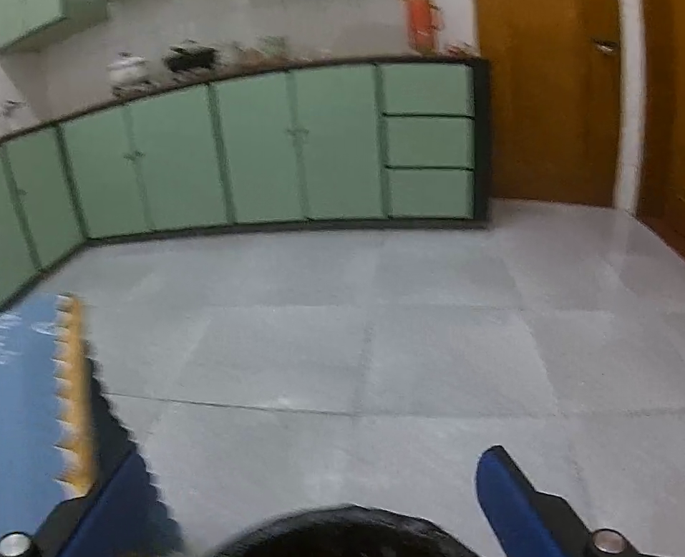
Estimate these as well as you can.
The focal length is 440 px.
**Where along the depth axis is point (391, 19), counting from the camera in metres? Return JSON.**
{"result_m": 2.05}

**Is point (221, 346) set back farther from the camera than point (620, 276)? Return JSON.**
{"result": false}

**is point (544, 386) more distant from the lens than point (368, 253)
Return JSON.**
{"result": false}

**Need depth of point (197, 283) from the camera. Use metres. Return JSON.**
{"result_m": 1.68}

